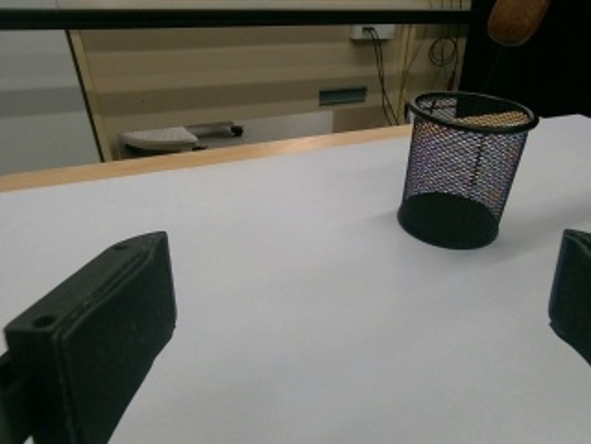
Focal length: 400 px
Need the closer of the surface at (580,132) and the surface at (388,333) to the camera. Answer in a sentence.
Of the surface at (580,132) and the surface at (388,333), nearest the camera position is the surface at (388,333).

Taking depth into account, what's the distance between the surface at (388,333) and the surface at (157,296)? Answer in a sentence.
The direct distance between the surface at (388,333) and the surface at (157,296) works out to 173 millimeters.

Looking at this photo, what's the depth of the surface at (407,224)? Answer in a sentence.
The z-distance from the camera to the surface at (407,224) is 319 millimeters.

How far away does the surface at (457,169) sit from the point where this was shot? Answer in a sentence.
Seen from the camera, the surface at (457,169) lies at a depth of 272 millimeters.

